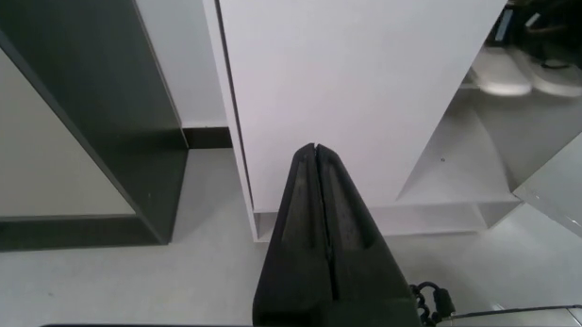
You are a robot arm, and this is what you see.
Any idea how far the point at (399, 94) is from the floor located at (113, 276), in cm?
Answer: 63.9 centimeters
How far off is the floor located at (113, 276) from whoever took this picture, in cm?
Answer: 62.3 centimeters
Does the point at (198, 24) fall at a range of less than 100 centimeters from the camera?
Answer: Yes
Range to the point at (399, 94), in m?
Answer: 0.364 meters
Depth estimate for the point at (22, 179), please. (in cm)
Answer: 44.8 centimeters
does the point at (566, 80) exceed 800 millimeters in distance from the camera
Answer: No
